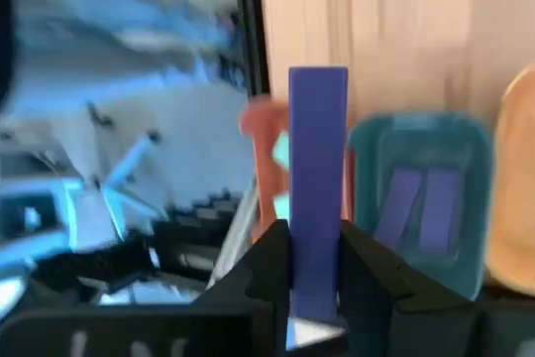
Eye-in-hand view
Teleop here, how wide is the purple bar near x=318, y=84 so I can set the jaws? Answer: 1.3 centimetres
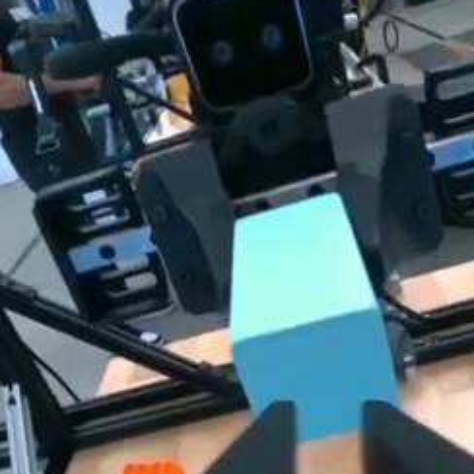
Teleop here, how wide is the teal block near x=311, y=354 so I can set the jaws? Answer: 2.9 centimetres
